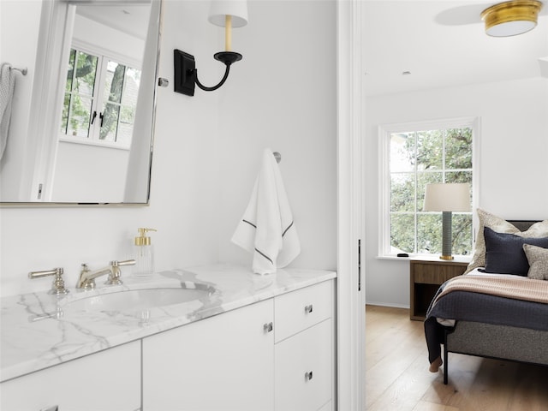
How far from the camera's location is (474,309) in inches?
116

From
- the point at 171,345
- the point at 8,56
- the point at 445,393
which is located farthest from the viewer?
the point at 445,393

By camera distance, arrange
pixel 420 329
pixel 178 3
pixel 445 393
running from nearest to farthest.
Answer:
pixel 178 3
pixel 445 393
pixel 420 329

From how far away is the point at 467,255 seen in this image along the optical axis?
4.95 meters

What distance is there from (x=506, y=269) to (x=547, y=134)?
5.12 ft

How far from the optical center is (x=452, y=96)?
16.2ft

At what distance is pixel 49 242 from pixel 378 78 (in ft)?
12.9

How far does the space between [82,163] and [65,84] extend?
25 centimetres

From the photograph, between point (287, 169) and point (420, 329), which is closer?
point (287, 169)

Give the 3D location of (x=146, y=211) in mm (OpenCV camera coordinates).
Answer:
(-486, 25, 1769)

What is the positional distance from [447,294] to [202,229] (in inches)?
73.0

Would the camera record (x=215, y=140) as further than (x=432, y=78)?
No

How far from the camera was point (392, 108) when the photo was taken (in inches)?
209

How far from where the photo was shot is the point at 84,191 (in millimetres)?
1505

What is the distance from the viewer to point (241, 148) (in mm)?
2066

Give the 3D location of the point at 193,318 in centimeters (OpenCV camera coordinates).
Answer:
(-20, 28, 115)

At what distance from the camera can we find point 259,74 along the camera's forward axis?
2.02 metres

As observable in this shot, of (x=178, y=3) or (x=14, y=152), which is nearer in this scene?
(x=14, y=152)

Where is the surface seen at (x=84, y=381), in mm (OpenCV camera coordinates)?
(-370, 343, 902)

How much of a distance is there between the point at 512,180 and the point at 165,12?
4.01m

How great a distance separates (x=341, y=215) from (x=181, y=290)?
0.67 meters

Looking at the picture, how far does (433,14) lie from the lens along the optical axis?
10.5 ft

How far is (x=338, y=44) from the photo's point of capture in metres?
1.79
